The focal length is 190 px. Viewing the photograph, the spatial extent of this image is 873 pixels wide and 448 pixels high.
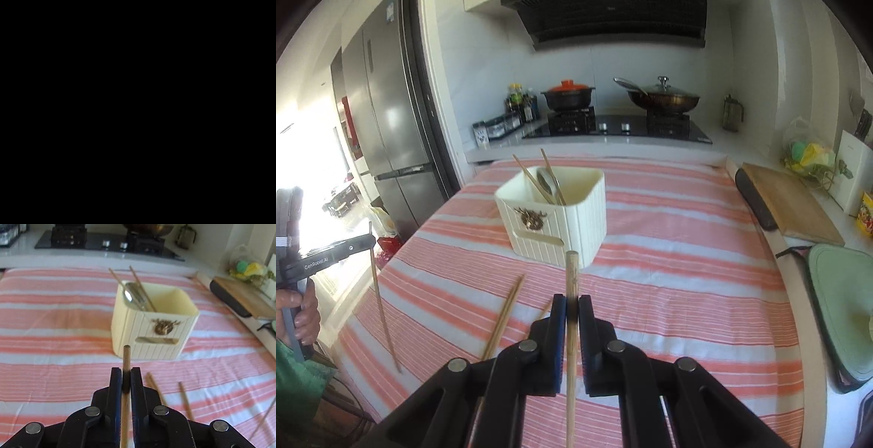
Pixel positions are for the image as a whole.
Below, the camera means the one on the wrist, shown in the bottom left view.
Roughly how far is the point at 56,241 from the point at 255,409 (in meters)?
1.016

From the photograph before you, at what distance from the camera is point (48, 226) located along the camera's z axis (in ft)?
3.283

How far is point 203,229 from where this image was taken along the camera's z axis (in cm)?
110.5

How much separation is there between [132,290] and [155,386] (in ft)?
0.714

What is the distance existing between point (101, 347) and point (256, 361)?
0.464 metres

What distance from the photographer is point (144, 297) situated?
45.4 centimetres

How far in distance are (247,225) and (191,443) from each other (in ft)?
4.170

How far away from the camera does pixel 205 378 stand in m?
0.422

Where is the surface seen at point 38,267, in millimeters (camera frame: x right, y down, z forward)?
(-389, -268, 650)

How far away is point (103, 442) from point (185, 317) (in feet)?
1.077

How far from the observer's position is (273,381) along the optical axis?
460mm

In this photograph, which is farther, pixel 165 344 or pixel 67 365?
pixel 165 344

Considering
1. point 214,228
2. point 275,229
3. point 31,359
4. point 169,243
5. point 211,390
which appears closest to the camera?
point 31,359

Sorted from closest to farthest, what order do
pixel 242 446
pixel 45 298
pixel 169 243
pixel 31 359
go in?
pixel 242 446 → pixel 31 359 → pixel 45 298 → pixel 169 243

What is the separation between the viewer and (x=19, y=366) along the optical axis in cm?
32.0

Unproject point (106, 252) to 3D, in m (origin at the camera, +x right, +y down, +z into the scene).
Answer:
(-0.137, -0.369, 0.784)

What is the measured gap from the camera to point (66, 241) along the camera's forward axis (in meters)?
0.808

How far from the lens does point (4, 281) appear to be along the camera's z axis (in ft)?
1.740

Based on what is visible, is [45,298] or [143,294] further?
[45,298]

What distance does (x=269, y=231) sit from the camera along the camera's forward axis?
807mm

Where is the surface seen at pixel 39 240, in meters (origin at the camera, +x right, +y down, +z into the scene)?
(-0.475, -0.462, 0.764)

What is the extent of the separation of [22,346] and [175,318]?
321 millimetres

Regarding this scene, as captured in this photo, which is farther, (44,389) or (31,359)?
(31,359)
